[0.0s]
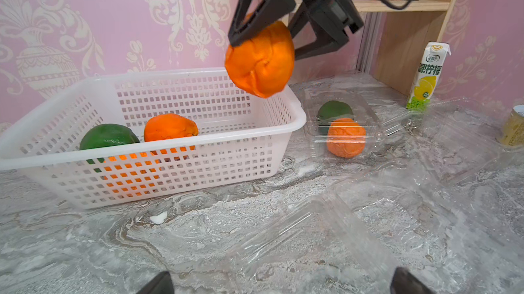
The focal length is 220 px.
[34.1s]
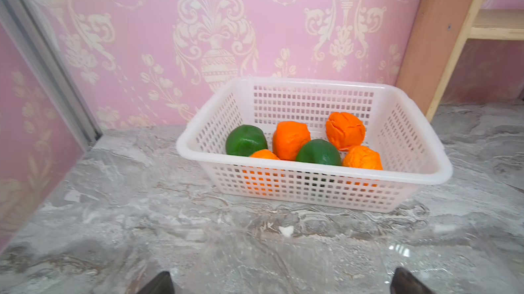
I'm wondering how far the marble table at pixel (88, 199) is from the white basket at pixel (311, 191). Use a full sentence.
In the real scene, the white basket at pixel (311, 191) and the marble table at pixel (88, 199) are separated by 36 centimetres, point to point.
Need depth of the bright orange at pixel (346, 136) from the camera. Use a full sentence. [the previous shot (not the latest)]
The bright orange at pixel (346, 136) has a depth from the camera of 37 centimetres.
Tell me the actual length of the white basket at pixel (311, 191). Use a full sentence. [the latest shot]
Measured along its longest side, the white basket at pixel (311, 191) is about 35 centimetres.
